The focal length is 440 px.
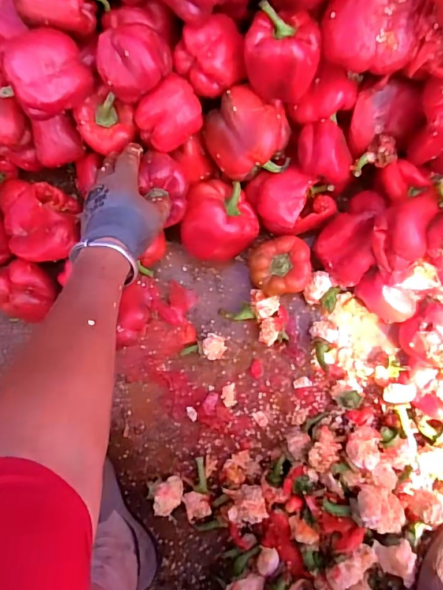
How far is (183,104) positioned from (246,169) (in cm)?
10.0

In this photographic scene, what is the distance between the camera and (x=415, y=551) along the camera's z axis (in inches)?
21.29

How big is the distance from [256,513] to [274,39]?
0.545 meters

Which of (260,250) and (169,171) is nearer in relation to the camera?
(169,171)

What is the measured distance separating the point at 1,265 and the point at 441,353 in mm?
596

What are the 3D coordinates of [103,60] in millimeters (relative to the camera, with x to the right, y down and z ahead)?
(-123, -245, 467)

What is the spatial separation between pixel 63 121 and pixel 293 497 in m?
0.547

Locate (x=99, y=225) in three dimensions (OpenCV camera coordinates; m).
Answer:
(-0.112, -0.064, 0.404)

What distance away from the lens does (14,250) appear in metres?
0.592

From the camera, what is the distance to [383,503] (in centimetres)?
50.8

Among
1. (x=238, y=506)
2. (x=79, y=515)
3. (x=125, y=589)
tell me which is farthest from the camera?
(x=238, y=506)

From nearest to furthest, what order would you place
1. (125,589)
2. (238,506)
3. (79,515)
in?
(79,515), (125,589), (238,506)

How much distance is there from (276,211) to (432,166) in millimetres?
189

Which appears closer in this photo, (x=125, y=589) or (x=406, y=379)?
(x=125, y=589)

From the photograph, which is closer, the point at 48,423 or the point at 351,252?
the point at 48,423

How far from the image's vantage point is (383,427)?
56.6cm

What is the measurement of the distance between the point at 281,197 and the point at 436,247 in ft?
0.623

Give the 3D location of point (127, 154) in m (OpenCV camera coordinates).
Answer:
(-0.101, -0.153, 0.481)

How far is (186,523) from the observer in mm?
601

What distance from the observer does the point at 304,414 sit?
0.594 meters

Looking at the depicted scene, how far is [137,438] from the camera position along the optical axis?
61.0 cm

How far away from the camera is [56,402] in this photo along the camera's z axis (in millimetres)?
257

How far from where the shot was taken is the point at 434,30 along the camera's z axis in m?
0.425
